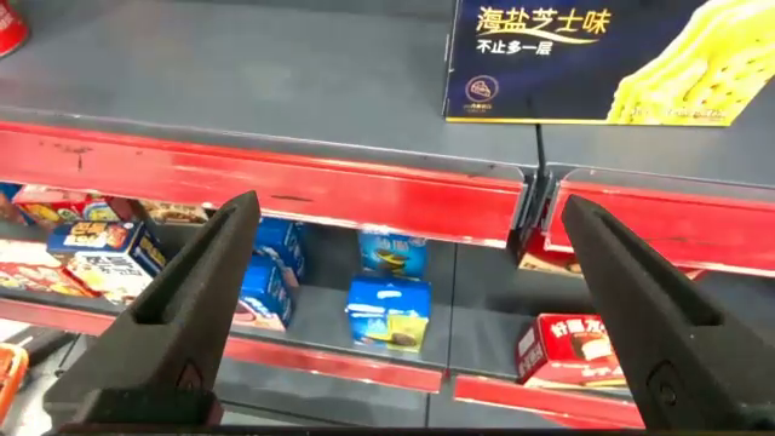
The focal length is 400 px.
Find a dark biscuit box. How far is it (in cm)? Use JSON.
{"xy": [558, 61], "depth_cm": 19.7}
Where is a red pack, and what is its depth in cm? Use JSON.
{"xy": [566, 357], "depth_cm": 44.3}
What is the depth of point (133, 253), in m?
0.479
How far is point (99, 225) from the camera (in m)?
0.489
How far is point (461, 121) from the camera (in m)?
0.230
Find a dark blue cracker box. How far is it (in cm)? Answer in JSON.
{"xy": [389, 302], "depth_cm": 45.9}
